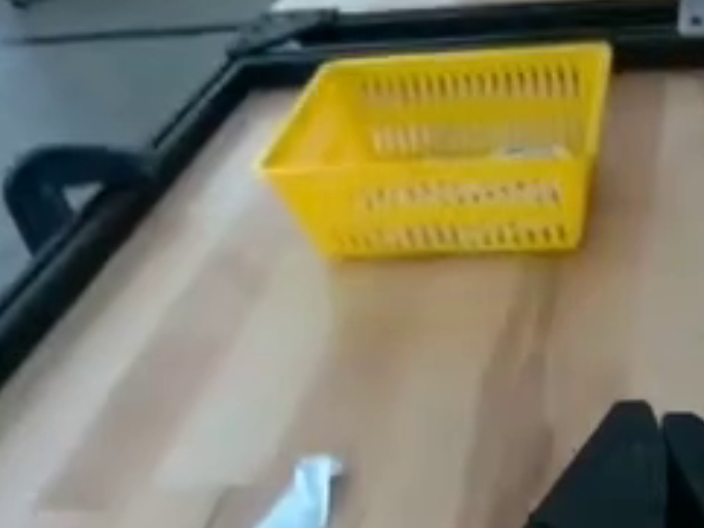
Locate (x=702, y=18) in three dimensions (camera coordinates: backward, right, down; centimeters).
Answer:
(-53.9, 20.7, -14.8)

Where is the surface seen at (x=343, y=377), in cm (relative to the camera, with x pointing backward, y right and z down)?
(-39.7, -0.2, 4.6)

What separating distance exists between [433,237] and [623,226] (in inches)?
3.51

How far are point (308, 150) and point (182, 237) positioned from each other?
89mm

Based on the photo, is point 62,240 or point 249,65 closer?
point 62,240

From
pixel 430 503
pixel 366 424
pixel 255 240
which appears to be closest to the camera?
pixel 430 503

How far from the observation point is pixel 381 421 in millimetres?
370

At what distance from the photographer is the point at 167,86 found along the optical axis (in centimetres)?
301.6

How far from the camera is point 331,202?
0.441 metres

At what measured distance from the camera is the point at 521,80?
49.0 centimetres

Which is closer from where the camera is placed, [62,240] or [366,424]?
[366,424]

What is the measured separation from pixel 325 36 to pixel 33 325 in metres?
0.294

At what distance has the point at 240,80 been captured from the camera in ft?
2.099

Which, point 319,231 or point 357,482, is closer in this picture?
point 357,482

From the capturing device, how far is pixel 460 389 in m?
0.373

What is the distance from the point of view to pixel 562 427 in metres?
0.342

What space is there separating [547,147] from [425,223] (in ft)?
0.339

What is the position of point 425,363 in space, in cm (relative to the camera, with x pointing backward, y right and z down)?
(-39.2, 3.1, 4.1)

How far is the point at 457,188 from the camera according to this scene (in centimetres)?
41.6

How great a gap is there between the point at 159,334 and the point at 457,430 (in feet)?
0.528

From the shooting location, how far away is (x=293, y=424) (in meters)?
0.382

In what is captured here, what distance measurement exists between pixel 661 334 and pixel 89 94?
2879mm

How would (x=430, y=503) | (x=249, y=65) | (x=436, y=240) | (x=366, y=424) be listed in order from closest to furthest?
(x=430, y=503), (x=366, y=424), (x=436, y=240), (x=249, y=65)
